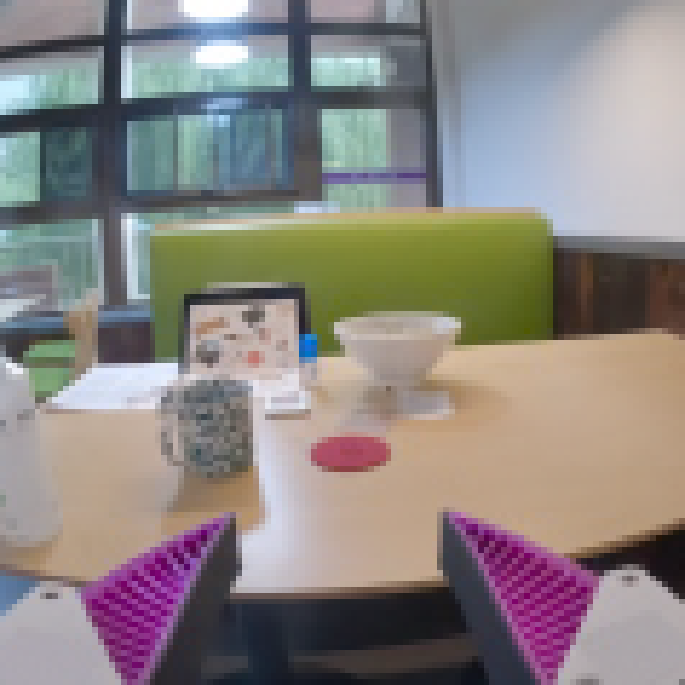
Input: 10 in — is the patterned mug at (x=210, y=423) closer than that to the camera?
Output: Nope.
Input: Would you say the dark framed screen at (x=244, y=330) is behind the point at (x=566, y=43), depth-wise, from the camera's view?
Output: Nope.
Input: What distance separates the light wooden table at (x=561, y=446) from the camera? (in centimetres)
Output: 54.0
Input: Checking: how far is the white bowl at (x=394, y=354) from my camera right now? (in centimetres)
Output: 72.4
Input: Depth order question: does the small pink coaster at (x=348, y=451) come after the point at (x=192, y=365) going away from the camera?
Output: Nope.
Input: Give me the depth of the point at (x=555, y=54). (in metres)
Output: 1.785
